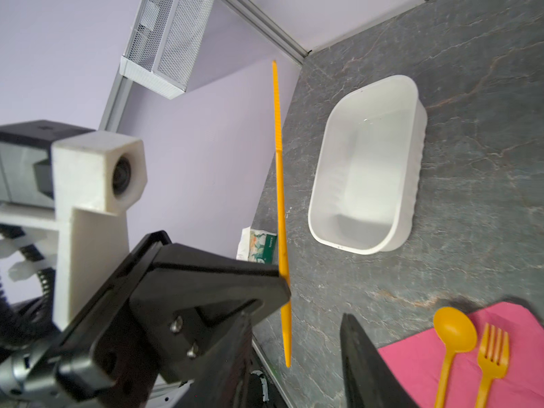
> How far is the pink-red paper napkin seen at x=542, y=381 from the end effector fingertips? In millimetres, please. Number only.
265
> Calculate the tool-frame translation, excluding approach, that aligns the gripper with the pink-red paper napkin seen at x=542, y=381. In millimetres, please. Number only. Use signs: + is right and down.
(220, 141)
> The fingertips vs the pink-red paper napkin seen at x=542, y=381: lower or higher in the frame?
higher
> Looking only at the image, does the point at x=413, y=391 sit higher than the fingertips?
no
